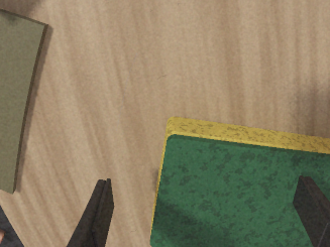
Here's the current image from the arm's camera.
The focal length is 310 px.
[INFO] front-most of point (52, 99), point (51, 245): point (52, 99)
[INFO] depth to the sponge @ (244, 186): 0.145 meters
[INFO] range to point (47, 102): 0.156 meters
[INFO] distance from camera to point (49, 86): 0.153 meters
